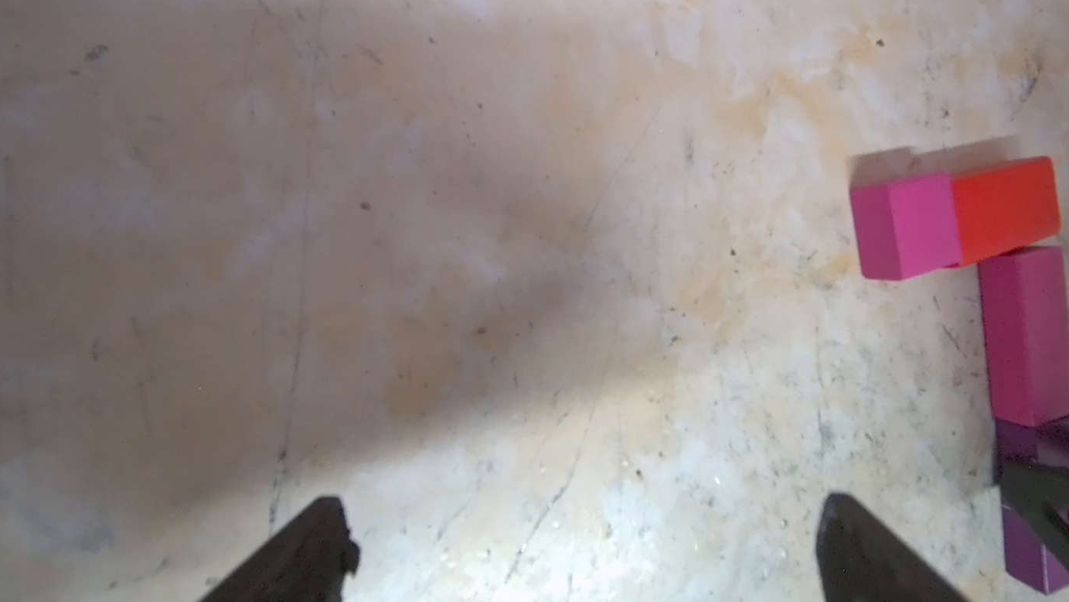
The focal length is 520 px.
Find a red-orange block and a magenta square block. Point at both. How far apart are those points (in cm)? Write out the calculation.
Red-orange block: pixel (1006, 203), depth ≈ 18.8 cm
Magenta square block: pixel (908, 241), depth ≈ 16.9 cm
Difference across the image ≈ 5.0 cm
Depth difference = 18.8 - 16.9 = 1.9 cm
Straight-line distance = sqrt(difference across the image^2 + depth difference^2) = sqrt(5.0^2 + 1.9^2) = 5.3 cm
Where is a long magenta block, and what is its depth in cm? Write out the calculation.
Pixel: (1022, 280)
Opposite edges: (1019, 250), (1036, 425)
Apparent size = sqrt((1036 - 1019)^2 + (425 - 250)^2) = 176 px
Actual size ≈ 6.2 cm
Depth = focal length * actual size / apparent size = 520 * 6.2 / 176 = 18.3 cm
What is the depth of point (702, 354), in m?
0.16
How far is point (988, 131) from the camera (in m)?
0.21
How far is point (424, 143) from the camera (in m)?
0.13
